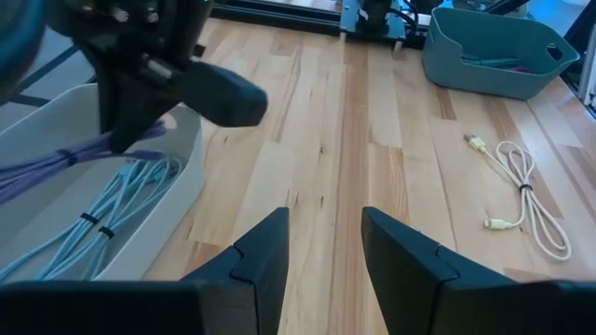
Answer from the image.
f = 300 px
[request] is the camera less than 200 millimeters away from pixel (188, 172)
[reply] no
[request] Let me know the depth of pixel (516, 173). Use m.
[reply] about 0.377 meters
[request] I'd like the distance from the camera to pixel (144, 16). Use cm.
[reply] about 17.3 centimeters
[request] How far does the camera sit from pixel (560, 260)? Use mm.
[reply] about 299 millimeters
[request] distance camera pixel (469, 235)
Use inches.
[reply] about 12.2 inches
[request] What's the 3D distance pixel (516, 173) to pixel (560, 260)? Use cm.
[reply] about 11.7 centimeters
